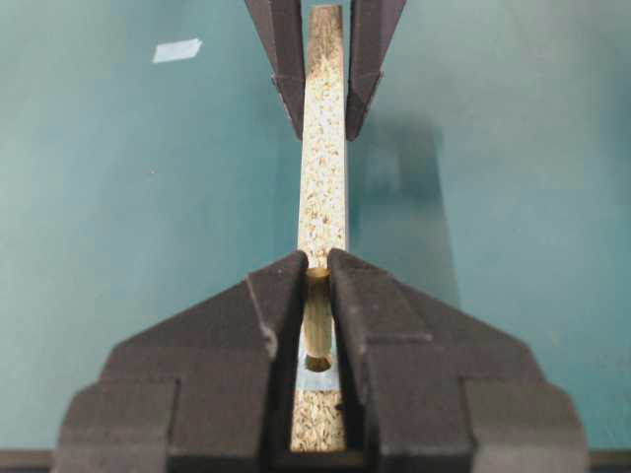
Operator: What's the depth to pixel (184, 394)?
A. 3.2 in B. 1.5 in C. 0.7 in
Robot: A
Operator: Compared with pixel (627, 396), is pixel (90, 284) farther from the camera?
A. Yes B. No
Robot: A
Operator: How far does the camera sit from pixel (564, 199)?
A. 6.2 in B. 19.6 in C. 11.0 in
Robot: C
